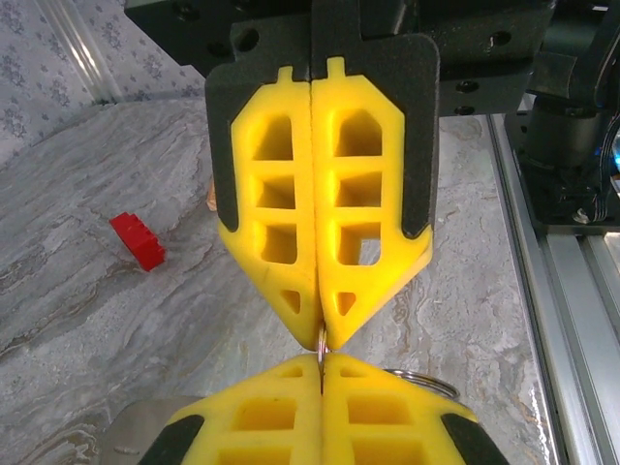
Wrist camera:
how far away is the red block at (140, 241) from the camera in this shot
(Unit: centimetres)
34.8

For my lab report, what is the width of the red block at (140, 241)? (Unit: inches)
0.9

